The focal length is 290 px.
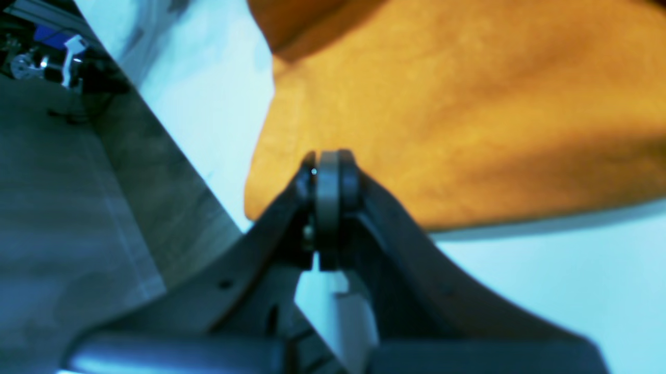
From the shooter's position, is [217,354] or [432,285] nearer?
[217,354]

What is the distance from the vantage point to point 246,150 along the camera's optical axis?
0.517 feet

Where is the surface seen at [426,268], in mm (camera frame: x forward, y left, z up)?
(62, -20, -18)

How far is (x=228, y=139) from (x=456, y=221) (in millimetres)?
130

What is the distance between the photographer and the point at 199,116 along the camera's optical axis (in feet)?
0.598

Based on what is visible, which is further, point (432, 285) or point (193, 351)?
point (432, 285)

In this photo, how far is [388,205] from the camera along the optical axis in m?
0.084

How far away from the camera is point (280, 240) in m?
0.073

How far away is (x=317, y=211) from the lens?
0.295 feet

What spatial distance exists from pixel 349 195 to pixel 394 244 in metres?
0.024

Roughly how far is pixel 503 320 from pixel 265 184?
11.9 centimetres

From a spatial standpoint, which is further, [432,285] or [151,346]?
[432,285]

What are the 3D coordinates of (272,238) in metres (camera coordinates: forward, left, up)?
(0.072, 0.015, -0.013)

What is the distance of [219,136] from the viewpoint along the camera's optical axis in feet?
0.558

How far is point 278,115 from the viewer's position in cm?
15.2

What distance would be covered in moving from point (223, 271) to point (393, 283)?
0.039 m

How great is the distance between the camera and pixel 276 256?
2.78 inches

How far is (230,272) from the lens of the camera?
61 millimetres

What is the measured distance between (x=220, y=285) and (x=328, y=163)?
0.050 m

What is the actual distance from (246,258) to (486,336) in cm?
5.0

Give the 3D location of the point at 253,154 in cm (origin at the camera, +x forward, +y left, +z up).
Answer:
(15.5, 4.4, 1.8)
